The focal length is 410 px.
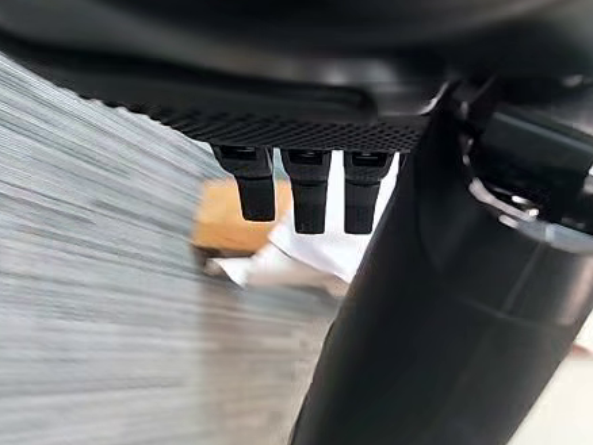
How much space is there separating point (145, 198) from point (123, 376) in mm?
355

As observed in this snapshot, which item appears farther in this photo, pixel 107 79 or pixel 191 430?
pixel 191 430

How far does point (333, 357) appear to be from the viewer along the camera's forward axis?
0.073 meters

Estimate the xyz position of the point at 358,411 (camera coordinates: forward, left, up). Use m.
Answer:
(0.068, -0.010, -0.032)

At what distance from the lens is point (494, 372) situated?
0.188 ft

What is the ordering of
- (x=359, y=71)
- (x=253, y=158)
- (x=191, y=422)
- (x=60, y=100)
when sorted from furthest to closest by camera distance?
(x=191, y=422)
(x=60, y=100)
(x=253, y=158)
(x=359, y=71)

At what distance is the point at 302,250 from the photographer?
0.804 metres

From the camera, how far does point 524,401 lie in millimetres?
59

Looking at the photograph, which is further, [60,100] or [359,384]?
[60,100]

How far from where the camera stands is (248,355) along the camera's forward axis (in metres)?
1.160

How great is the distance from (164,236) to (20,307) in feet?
0.907

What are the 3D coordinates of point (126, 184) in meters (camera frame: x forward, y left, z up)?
(0.845, 0.321, 0.072)

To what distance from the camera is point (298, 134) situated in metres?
0.086

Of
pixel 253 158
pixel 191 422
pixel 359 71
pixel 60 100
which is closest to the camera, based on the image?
pixel 359 71

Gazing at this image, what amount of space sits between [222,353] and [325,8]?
1.103 metres

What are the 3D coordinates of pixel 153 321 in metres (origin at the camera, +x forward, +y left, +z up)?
(0.911, 0.294, -0.207)

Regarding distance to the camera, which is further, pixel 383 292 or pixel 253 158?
pixel 253 158

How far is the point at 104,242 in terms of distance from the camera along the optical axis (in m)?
0.820

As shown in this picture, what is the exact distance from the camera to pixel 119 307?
0.851 m

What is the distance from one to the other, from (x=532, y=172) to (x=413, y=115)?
0.80 inches

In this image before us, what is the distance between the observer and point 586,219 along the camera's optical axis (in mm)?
56

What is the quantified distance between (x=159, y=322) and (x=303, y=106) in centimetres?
93.7
